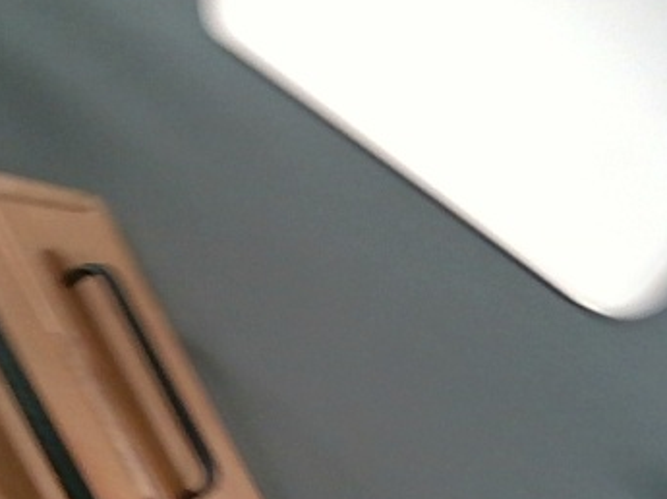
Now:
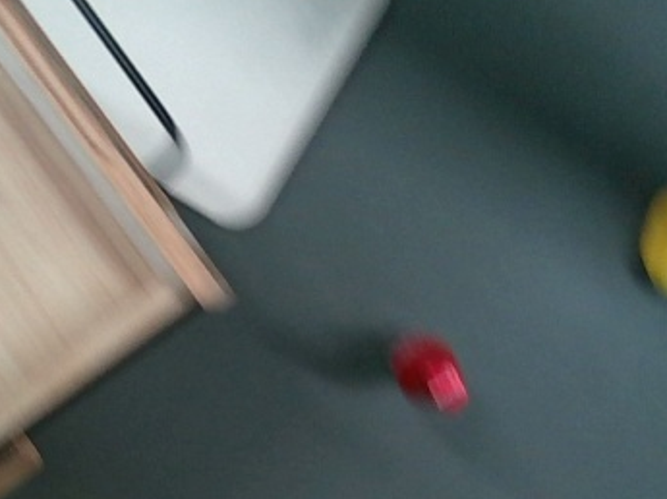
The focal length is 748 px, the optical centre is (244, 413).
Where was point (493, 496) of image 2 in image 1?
out of view
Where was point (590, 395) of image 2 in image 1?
out of view
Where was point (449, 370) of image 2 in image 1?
out of view
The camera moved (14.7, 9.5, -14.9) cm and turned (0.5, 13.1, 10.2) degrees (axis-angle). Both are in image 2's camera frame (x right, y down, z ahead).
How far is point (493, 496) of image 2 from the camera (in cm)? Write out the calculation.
Match in image 1: out of view, so can't triangulate
Estimated depth ~ 72.5 cm
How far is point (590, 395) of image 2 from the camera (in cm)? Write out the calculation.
Match in image 1: out of view, so can't triangulate
Estimated depth ~ 70.1 cm
